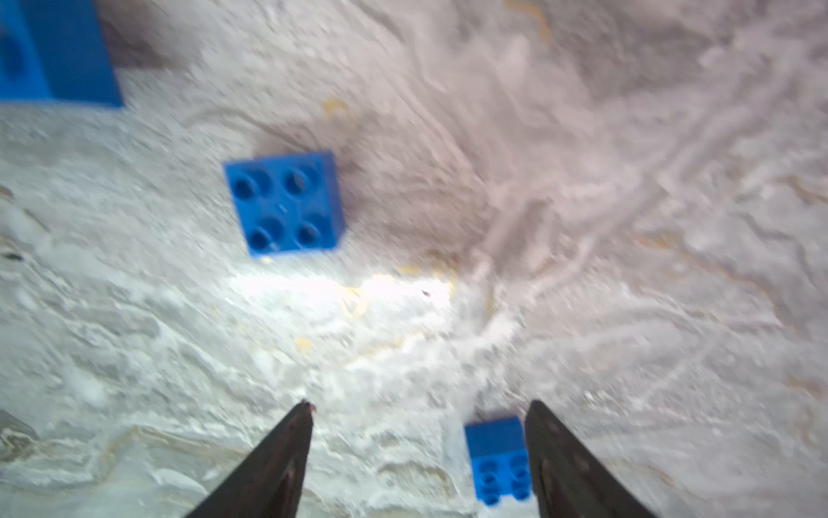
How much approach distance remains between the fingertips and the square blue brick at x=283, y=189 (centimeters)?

2.9 centimeters

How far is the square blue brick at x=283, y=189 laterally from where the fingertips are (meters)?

0.043 meters to the left

